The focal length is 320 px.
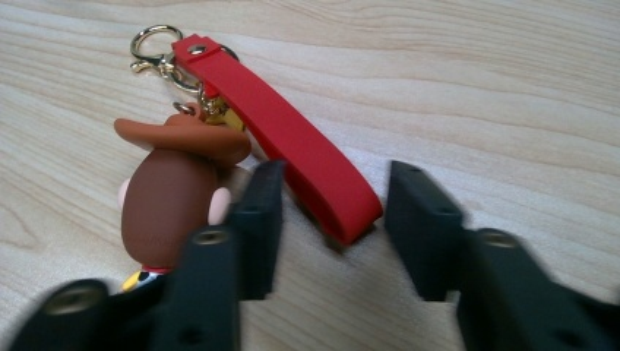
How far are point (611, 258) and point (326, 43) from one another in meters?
0.131

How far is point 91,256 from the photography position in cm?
10.6

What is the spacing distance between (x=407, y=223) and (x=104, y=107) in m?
0.126

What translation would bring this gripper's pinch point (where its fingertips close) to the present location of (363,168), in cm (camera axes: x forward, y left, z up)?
(0.5, -1.1, 0.9)

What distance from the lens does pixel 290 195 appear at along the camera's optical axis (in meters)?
0.101

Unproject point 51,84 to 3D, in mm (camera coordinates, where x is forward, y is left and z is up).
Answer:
(135, 110, 39)

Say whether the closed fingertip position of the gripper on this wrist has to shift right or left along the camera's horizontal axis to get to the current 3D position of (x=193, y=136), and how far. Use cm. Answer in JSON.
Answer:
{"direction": "left", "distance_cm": 4.2}

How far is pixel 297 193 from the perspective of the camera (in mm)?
92

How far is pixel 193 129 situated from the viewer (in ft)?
0.299

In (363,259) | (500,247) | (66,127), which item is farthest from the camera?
(66,127)

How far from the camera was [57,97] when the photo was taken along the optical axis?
132mm

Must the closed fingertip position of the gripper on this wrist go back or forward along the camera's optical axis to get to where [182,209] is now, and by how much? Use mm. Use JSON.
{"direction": "back", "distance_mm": 23}

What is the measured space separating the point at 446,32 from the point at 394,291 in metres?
0.116

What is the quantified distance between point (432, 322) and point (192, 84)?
12.5cm

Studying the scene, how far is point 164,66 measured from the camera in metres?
0.137

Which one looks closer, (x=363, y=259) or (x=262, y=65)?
(x=363, y=259)

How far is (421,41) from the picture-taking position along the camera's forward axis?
141 mm

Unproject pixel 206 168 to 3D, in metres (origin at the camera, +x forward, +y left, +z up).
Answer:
(0.086, 0.028, 0.002)

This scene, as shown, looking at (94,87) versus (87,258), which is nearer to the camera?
(87,258)

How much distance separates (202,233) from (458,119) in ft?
0.347

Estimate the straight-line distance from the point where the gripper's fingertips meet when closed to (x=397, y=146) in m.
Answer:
0.031

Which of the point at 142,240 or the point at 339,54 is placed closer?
the point at 142,240

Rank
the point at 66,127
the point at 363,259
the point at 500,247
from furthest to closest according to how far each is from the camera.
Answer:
the point at 66,127, the point at 363,259, the point at 500,247

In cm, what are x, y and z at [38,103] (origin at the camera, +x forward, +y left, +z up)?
(13.1, 11.2, 3.0)

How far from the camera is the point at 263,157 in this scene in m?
0.104

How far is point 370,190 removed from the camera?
86mm

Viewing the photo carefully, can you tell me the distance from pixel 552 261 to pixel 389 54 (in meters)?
0.099
